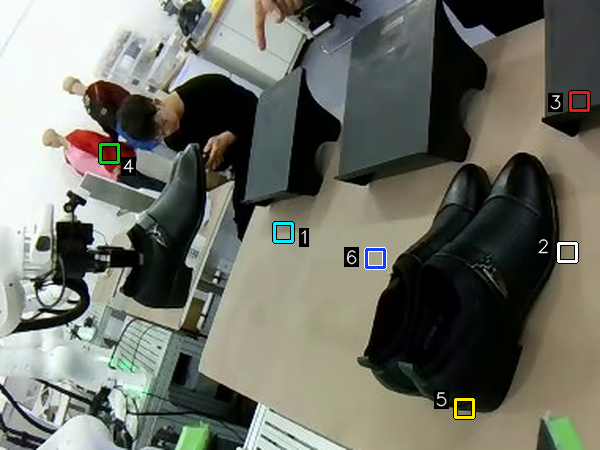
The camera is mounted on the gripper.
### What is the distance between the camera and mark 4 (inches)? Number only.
195.6

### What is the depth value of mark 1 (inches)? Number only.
44.0

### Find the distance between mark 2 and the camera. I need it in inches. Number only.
19.6

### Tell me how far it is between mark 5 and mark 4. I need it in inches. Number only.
194.0

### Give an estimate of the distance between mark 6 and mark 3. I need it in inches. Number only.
15.2

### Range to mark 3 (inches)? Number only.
18.7

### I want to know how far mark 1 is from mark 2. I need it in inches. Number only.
26.8

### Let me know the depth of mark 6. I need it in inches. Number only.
31.2

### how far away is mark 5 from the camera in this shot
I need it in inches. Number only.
19.2

